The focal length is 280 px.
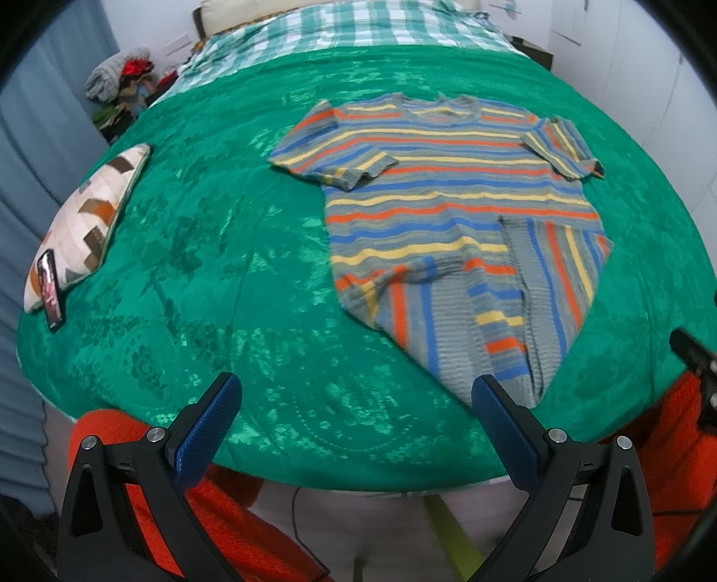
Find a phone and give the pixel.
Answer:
(49, 289)

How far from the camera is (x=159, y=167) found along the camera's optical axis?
0.440 meters

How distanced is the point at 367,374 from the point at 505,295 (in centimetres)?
14.3

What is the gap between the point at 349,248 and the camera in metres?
0.269

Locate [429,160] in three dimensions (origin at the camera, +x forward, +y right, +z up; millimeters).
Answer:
(329, 99, 182)

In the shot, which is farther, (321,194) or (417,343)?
(321,194)

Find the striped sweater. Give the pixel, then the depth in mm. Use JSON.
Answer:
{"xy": [448, 224], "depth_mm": 267}

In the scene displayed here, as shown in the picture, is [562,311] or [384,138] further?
[384,138]

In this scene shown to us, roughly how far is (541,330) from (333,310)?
192 mm

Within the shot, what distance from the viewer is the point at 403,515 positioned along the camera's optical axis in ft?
1.841

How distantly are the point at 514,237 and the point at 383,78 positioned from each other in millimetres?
509

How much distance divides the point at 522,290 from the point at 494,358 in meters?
0.075

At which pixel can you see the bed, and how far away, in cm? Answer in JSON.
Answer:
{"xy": [224, 278], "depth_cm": 27.5}

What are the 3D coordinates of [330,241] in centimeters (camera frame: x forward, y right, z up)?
(27.6, -2.5, 5.5)

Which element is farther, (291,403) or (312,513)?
(312,513)

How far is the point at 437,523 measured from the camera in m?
0.372

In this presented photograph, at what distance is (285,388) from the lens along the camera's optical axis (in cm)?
22.5

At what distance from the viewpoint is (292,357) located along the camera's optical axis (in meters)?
0.233

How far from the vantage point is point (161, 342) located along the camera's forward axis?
24.7 centimetres

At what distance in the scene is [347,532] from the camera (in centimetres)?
56.1

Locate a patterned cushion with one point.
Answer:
[84,224]
